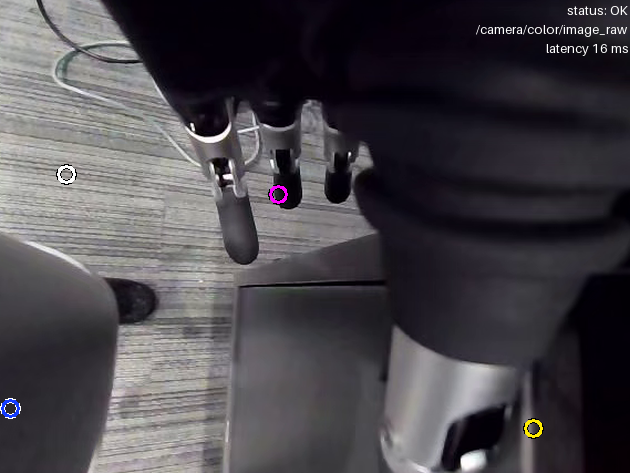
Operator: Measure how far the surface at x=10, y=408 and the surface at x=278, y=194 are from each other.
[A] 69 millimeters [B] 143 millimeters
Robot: B
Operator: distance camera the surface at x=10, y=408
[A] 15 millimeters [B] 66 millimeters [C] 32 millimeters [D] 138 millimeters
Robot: D
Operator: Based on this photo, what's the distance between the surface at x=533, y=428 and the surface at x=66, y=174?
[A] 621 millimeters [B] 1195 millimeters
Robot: A
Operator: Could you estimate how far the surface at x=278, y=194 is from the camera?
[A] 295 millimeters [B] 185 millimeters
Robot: B
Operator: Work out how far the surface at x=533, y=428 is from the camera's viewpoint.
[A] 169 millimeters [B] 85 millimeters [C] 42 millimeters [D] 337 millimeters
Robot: B
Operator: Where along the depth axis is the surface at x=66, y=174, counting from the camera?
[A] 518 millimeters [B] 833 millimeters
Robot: A
